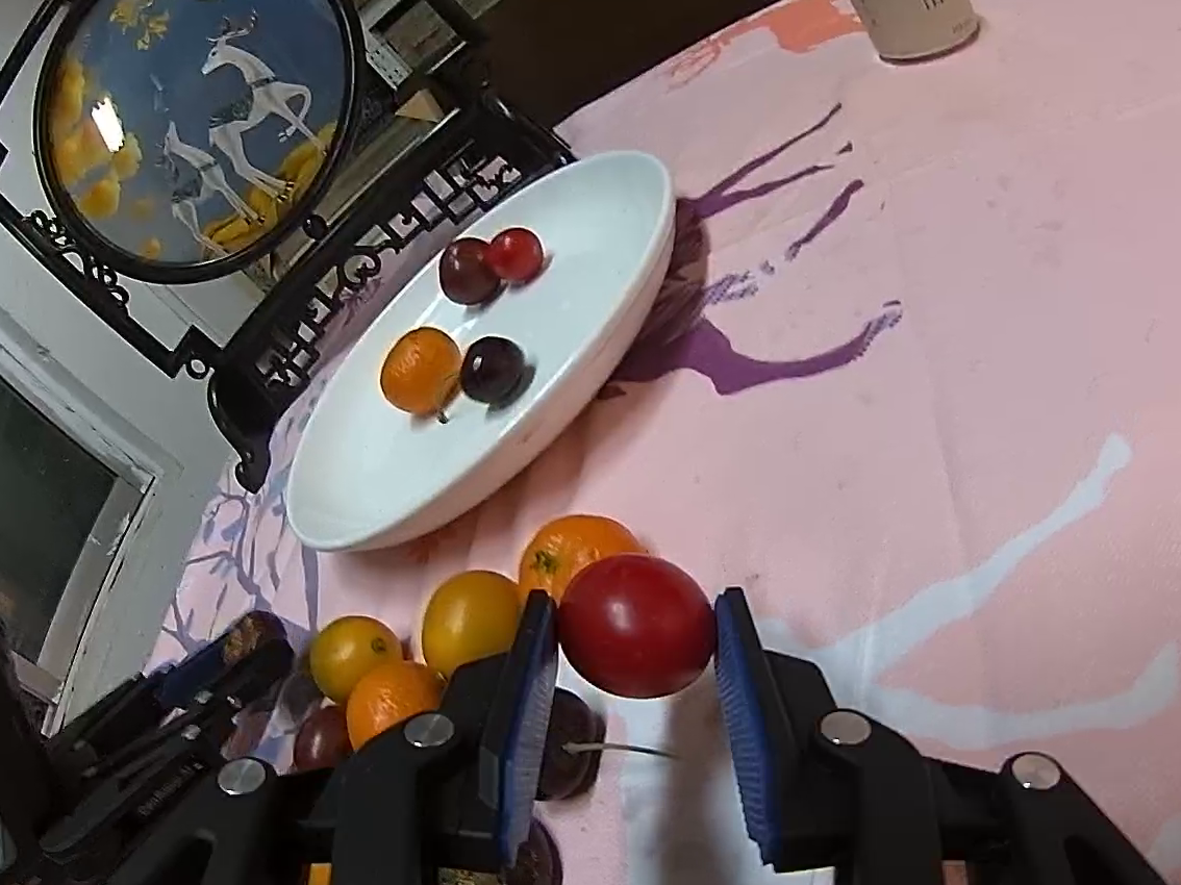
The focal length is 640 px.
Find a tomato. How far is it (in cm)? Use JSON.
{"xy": [633, 620], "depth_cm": 11.2}
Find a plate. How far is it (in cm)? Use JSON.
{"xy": [378, 474], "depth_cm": 31.7}
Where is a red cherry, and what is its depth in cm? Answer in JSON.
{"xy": [518, 253], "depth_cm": 33.8}
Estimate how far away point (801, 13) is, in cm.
41.0
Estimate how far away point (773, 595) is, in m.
0.16
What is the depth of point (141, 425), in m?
1.08
